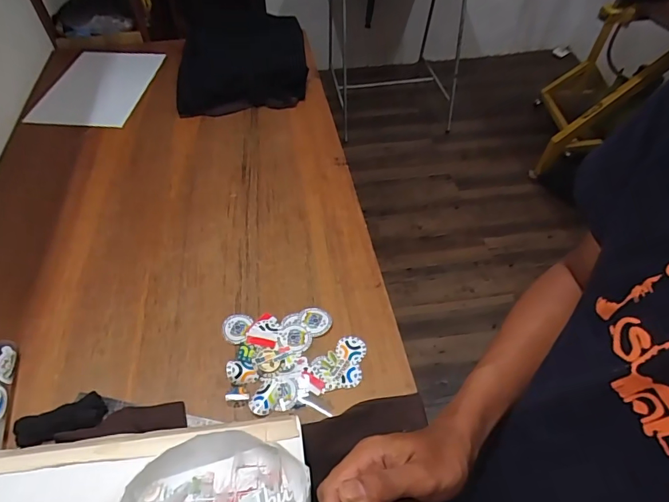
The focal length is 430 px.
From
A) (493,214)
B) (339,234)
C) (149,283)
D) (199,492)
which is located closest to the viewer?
(199,492)

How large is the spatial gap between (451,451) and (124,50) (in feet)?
5.183

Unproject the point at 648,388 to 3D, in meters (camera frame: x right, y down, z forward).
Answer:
(0.182, 0.080, 0.261)

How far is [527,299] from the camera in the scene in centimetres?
44.8

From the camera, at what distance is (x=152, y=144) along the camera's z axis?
1207mm

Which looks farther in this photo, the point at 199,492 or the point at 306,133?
the point at 306,133

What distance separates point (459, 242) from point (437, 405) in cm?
79.5

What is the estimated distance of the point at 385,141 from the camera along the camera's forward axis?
241.5cm

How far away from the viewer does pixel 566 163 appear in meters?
2.275

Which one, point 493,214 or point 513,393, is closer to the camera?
point 513,393

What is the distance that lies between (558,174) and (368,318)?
186.7cm

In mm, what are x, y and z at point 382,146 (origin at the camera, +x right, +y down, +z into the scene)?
(258, -571, 2387)

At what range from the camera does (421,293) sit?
1801 mm

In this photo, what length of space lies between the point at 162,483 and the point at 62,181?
3.044 feet

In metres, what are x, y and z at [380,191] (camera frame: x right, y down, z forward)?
(0.225, -0.296, 2.162)

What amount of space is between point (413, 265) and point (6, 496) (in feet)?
5.281

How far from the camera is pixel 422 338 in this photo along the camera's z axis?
1.664 metres

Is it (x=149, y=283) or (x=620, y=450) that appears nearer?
(x=620, y=450)

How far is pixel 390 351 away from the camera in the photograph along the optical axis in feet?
2.590

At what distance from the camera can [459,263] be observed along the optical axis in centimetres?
193.4

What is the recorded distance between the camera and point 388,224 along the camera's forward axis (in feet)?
6.699

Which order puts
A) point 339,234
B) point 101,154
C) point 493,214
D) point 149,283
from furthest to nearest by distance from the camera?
1. point 493,214
2. point 101,154
3. point 339,234
4. point 149,283

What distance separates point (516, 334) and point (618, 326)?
0.427 ft
